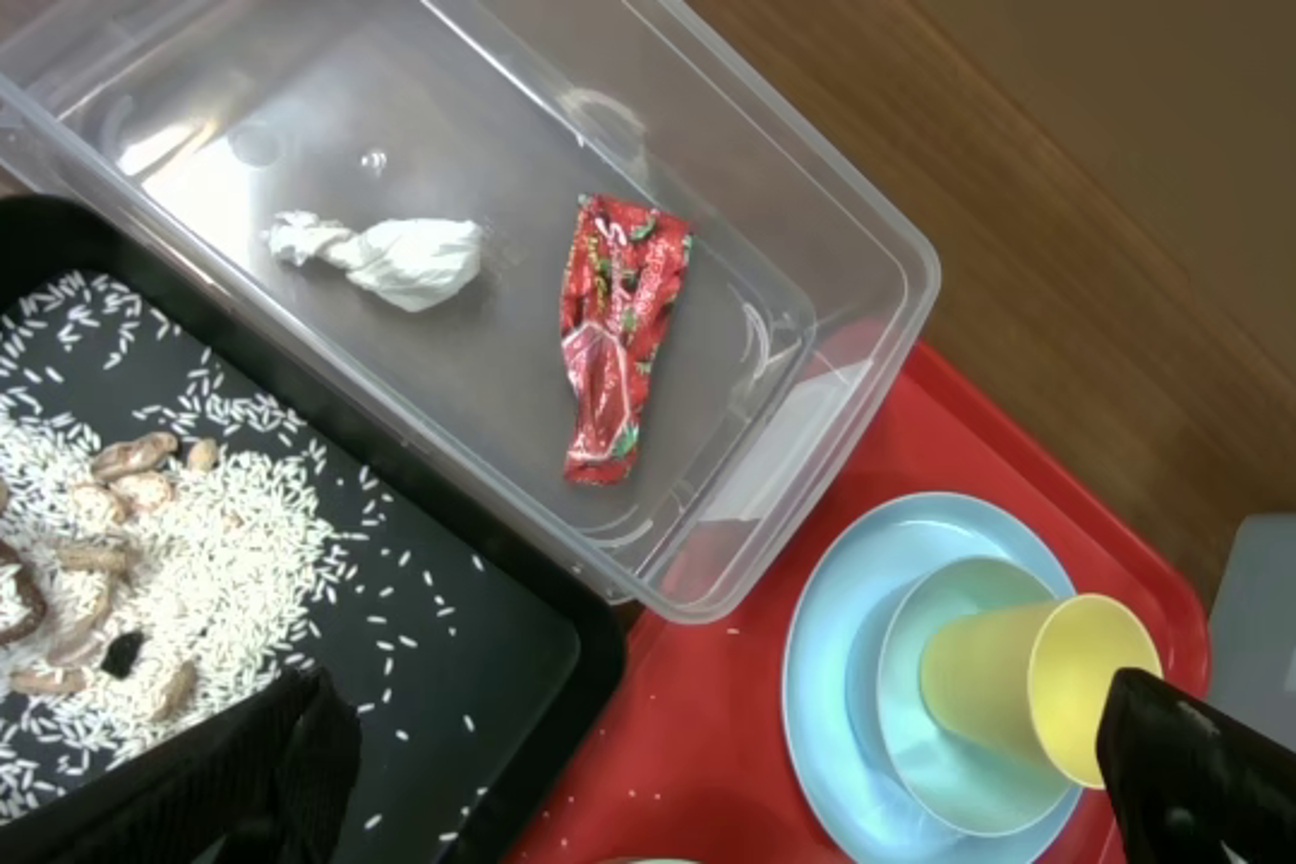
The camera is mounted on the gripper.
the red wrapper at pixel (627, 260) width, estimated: 0.042 m
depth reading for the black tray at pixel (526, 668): 0.319 m
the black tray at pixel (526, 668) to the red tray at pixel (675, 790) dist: 0.083 m
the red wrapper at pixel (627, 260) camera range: 0.358 m
